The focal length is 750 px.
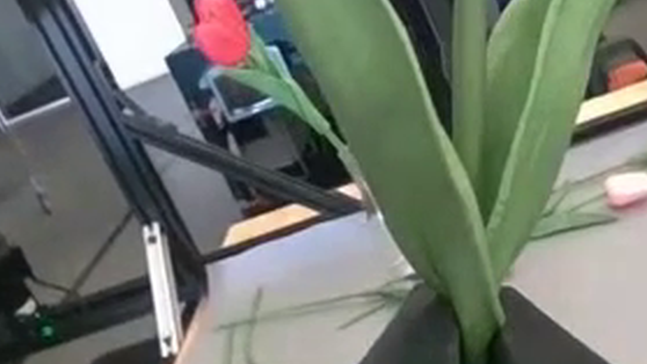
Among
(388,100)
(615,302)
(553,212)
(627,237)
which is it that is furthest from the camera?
(553,212)

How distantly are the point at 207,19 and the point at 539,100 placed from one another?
562mm

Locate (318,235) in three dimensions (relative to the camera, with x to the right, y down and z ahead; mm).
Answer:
(-3, 62, 883)

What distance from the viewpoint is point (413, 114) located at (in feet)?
0.289

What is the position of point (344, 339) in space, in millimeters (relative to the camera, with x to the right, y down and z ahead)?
(21, 145, 695)

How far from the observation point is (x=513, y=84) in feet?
0.328

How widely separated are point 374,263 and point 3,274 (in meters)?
0.454

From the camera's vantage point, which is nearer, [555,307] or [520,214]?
[520,214]

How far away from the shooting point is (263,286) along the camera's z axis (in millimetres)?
846

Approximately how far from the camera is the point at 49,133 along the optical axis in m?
5.047

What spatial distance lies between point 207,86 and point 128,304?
2.034 m

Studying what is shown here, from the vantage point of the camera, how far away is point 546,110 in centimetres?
9.8

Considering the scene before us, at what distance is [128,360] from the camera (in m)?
2.707

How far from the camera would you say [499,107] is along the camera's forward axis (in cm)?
10.0

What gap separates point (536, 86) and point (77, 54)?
77.4 cm

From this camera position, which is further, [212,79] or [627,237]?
[212,79]

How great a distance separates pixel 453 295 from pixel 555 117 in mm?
28

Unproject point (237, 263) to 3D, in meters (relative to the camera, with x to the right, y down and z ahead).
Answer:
(-0.098, 0.096, 0.907)

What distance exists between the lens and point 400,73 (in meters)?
0.087

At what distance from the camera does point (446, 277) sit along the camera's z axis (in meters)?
0.093

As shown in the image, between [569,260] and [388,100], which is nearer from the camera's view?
[388,100]

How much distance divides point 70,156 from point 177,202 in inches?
169.93

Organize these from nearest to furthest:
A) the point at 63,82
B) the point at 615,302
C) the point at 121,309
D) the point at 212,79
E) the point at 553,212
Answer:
the point at 615,302 → the point at 553,212 → the point at 63,82 → the point at 121,309 → the point at 212,79
